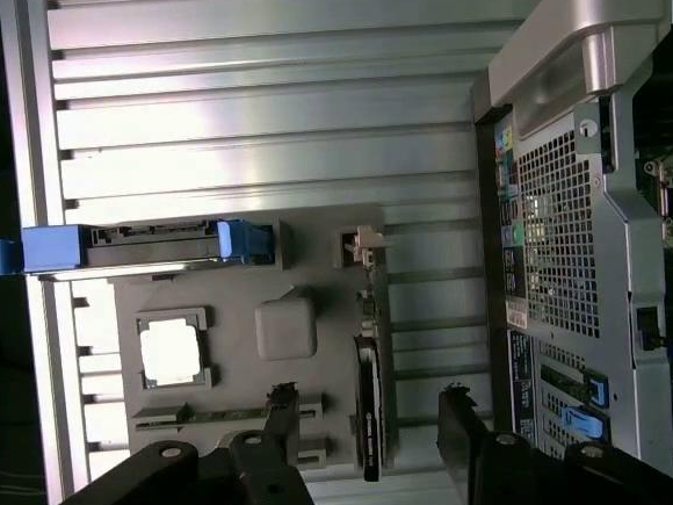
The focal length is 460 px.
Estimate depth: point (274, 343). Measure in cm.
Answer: 22.5 cm
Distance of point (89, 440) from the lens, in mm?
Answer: 372 mm
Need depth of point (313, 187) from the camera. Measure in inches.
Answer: 14.6 in
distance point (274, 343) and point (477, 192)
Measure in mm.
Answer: 223 mm
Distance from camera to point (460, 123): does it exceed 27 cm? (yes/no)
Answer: yes
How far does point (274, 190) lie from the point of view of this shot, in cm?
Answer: 37.2 cm
